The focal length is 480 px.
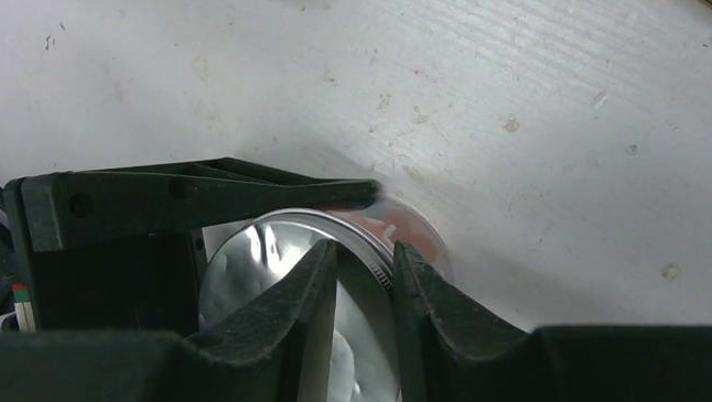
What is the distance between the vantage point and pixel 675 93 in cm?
16.0

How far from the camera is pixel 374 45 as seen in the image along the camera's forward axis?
202mm

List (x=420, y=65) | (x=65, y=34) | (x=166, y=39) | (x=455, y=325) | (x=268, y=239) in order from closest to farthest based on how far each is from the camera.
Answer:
(x=455, y=325) < (x=268, y=239) < (x=420, y=65) < (x=166, y=39) < (x=65, y=34)

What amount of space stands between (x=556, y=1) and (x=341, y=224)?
0.371 feet

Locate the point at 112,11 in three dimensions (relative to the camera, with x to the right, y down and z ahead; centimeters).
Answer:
(-13.1, -10.2, 25.9)

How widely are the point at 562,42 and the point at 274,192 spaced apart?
0.121 metres

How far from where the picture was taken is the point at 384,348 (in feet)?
0.485

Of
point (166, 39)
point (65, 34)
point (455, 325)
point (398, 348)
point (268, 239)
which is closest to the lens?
point (455, 325)

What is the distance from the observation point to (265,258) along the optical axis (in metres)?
0.161

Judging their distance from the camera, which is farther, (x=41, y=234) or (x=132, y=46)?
(x=132, y=46)

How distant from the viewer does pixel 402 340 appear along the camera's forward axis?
11.5 cm

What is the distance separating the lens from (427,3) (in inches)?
7.48

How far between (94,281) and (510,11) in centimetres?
17.5

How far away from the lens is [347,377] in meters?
0.154

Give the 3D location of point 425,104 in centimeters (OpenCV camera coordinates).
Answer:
(2.9, -4.0, 19.7)

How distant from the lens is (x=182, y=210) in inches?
6.51

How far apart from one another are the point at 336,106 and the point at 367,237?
0.080 meters

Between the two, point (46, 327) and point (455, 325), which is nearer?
point (455, 325)

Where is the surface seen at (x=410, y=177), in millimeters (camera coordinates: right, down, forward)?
(24, -10, 205)

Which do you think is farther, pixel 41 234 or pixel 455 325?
pixel 41 234

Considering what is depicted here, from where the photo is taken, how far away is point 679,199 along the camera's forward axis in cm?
16.4

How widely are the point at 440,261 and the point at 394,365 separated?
0.210 ft

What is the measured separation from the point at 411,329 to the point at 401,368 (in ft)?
0.127
